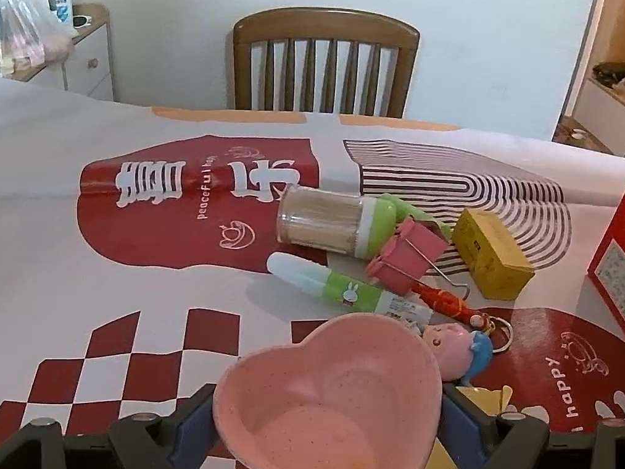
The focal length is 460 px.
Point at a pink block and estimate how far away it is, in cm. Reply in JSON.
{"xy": [396, 264], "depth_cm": 30.6}
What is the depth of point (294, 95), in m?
1.102
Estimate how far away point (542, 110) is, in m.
1.224
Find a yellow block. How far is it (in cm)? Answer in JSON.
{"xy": [499, 267], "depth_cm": 30.1}
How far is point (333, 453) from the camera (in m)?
0.135
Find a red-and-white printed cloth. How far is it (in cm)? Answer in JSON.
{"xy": [47, 253], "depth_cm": 31.0}
